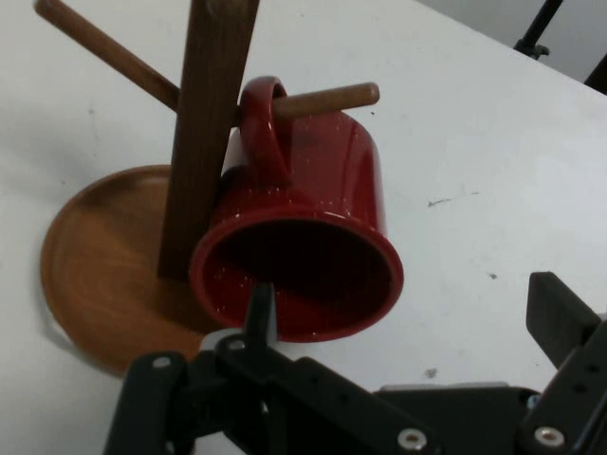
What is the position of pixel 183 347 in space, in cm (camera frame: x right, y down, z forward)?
(-6.4, 6.4, 30.4)

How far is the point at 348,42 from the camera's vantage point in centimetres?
53.4

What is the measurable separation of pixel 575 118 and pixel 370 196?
0.38 meters

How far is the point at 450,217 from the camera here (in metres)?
0.43

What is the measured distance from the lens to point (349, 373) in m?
0.34

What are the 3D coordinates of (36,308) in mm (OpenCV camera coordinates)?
(-145, 45, 315)

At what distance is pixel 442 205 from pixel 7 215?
0.30 metres

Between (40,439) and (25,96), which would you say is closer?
(40,439)

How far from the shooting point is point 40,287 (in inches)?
12.69

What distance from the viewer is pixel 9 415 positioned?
280 millimetres

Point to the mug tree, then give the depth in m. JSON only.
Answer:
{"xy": [203, 133], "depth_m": 0.234}

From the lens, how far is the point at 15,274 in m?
0.32

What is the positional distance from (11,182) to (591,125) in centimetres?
50.0

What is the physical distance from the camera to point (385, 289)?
0.27 meters

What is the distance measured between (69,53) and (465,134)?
0.33 metres

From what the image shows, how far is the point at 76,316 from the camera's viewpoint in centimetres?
30.0

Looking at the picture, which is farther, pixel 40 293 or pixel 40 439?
pixel 40 293

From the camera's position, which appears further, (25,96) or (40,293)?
(25,96)
